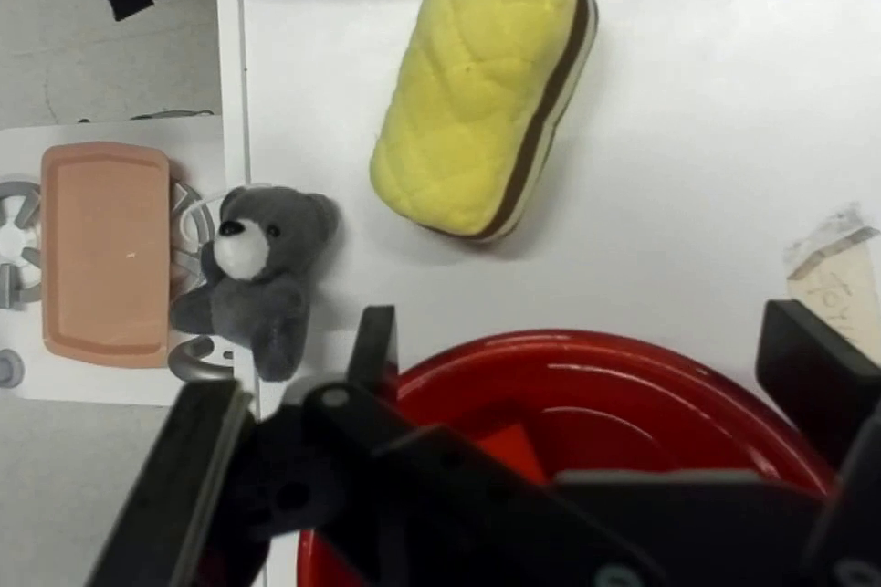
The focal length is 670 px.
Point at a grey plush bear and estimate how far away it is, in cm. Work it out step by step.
Location: (265, 273)
Edges: (233, 342), (276, 186)
Size in pixels = √((276 - 233)² + (342 - 186)²) = 162 px
Real size ≈ 5.5 cm
Depth = focal length × real size / size in pixels = 670 × 5.5 / 162 = 22.7 cm
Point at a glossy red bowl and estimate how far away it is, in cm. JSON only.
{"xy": [607, 369], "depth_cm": 18.9}
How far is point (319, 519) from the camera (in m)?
0.12
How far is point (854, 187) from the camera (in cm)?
20.8
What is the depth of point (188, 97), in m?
1.13
